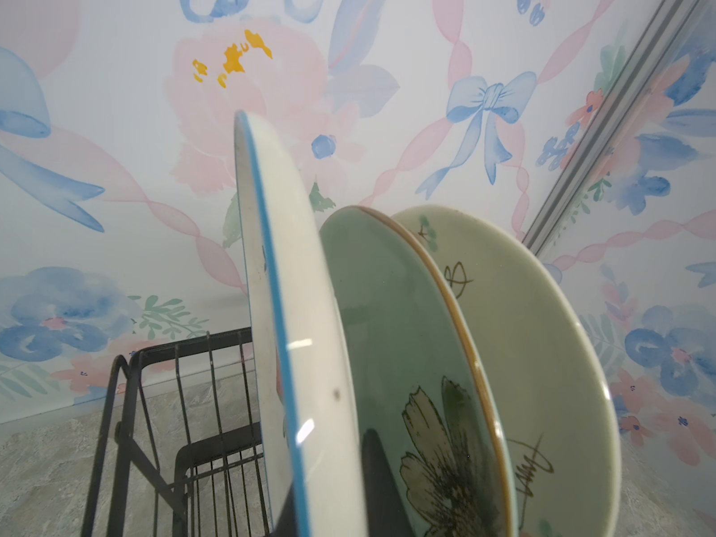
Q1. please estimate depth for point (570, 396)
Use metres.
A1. 0.117 m

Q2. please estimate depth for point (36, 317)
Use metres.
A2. 0.327 m

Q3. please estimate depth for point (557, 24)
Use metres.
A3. 0.401 m

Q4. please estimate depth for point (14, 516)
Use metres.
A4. 0.307 m

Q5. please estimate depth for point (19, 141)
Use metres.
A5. 0.243 m

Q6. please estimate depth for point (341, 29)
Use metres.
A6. 0.304 m

